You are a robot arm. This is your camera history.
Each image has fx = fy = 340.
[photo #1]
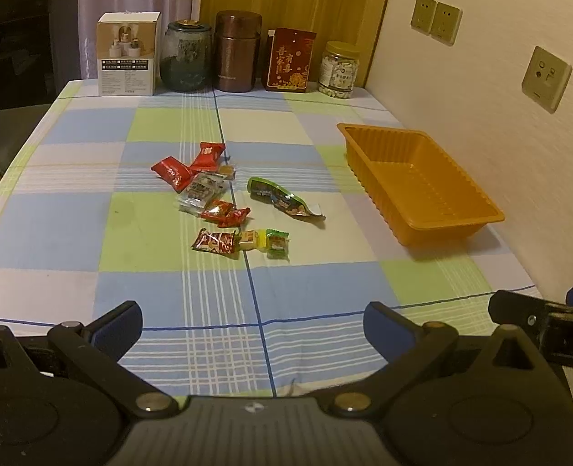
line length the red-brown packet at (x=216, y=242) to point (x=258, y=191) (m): 0.108
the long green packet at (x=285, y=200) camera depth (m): 0.461
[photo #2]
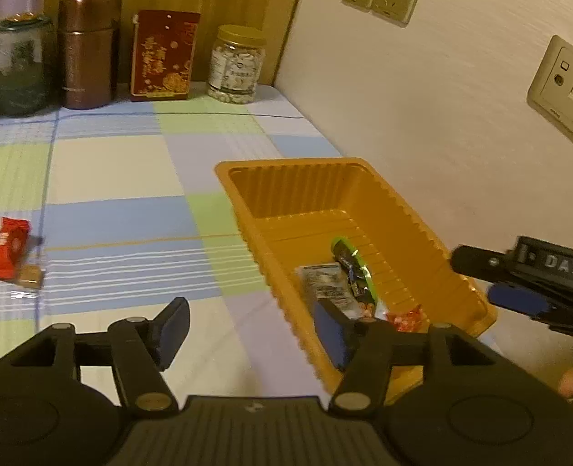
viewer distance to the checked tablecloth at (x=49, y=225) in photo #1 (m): 0.369
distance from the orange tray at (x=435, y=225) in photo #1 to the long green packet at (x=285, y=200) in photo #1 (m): 0.204
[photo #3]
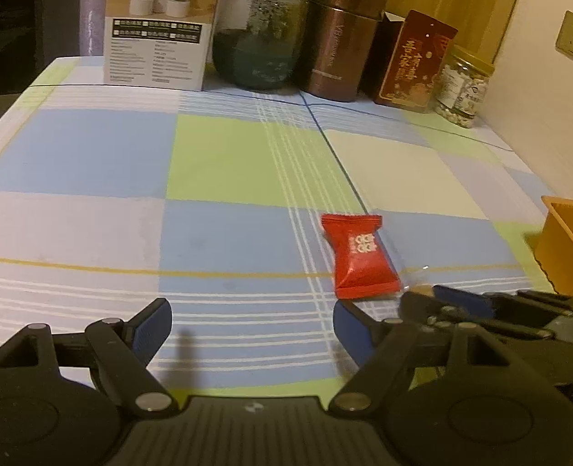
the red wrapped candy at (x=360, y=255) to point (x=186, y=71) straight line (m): 0.306
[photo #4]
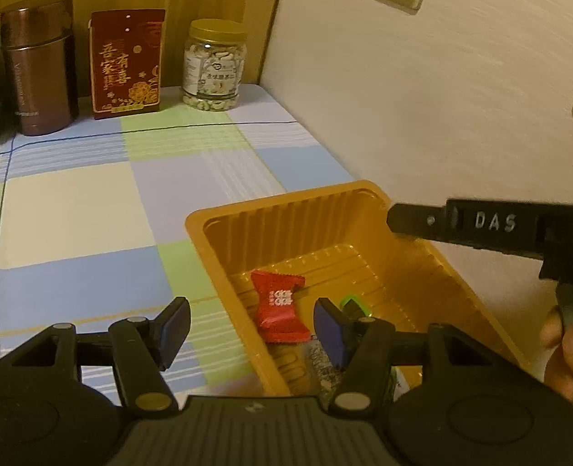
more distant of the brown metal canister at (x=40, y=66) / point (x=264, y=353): brown metal canister at (x=40, y=66)
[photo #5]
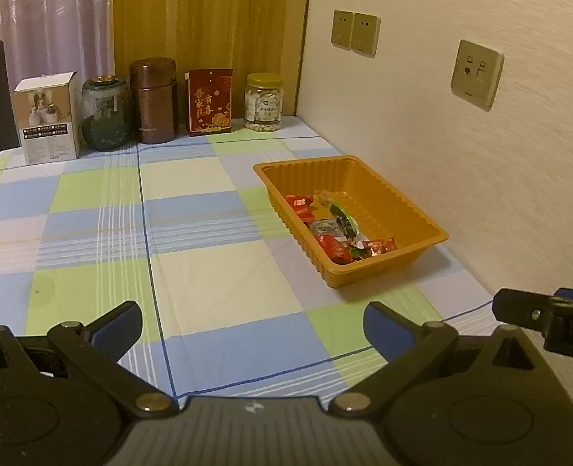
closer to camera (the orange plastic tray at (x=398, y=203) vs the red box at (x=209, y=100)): orange plastic tray
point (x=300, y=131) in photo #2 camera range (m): 0.593
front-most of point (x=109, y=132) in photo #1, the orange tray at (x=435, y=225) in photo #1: orange tray at (x=435, y=225) in photo #1
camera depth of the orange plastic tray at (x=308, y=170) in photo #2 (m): 0.394
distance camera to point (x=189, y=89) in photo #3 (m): 0.389
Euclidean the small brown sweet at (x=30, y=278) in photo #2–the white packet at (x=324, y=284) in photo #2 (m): 0.271
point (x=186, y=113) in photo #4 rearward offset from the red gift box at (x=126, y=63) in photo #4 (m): 0.102
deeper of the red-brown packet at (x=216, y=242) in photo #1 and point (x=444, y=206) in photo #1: point (x=444, y=206) in photo #1
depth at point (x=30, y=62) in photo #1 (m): 0.660
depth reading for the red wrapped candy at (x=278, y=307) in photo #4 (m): 0.268
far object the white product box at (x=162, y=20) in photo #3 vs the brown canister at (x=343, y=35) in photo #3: brown canister
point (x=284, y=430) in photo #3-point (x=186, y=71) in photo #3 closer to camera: point (x=284, y=430) in photo #3
